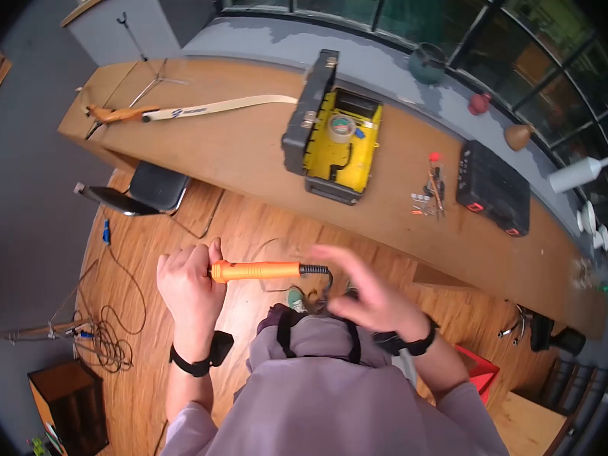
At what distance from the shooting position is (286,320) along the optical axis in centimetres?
59.1

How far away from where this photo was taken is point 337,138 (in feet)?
2.43

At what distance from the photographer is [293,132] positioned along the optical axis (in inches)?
18.40

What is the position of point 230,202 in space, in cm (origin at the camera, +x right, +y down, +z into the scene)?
(-49.8, -17.7, 152.2)

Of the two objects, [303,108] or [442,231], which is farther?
[442,231]

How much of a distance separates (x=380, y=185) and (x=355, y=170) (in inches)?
4.06

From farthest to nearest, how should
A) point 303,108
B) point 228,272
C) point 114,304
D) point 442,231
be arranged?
point 114,304 → point 442,231 → point 303,108 → point 228,272

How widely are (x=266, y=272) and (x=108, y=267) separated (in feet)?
6.33

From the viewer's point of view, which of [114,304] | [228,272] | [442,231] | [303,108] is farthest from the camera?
[114,304]

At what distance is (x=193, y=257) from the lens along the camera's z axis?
0.27 meters

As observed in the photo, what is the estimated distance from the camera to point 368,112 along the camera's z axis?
76.7 cm

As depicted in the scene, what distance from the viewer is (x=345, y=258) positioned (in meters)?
0.29

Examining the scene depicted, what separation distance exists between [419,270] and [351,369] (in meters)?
1.37

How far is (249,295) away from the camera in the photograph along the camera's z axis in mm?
1428

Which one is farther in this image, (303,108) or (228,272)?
(303,108)

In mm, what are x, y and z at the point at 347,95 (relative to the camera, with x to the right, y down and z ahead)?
(154, -464, 715)

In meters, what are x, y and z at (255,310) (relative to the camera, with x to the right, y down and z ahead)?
(-0.305, 0.512, 1.374)

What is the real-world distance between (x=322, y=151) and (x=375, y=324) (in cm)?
60.8

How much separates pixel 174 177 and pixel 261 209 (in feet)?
2.05

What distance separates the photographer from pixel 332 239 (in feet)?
4.88

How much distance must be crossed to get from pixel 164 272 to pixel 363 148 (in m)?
0.72

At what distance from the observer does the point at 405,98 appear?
28.43 inches
